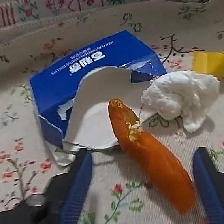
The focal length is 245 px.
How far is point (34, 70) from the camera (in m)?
0.220
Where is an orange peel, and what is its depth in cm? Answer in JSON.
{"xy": [154, 170], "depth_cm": 12.3}
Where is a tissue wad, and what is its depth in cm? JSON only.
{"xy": [178, 98], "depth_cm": 14.7}
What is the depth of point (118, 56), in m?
0.170
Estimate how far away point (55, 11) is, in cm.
19.9
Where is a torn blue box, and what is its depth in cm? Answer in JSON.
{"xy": [79, 71], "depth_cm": 16.6}
